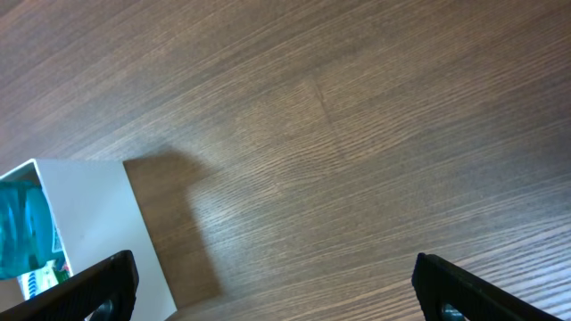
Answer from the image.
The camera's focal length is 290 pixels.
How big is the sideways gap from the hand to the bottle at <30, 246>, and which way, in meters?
0.203 m left
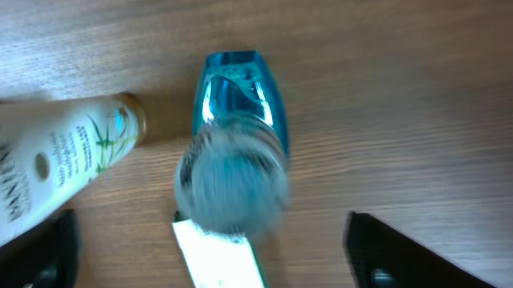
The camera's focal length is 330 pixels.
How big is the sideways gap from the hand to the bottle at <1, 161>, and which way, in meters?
0.086 m left
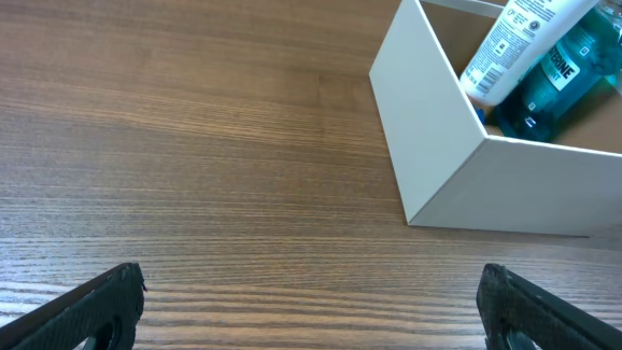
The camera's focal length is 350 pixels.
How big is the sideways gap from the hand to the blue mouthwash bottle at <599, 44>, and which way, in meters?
0.232 m right
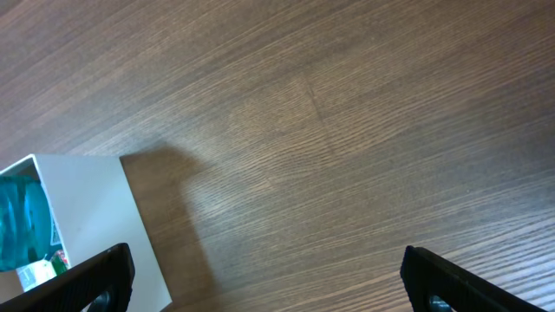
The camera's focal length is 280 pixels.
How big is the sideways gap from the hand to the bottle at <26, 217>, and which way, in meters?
0.205 m left
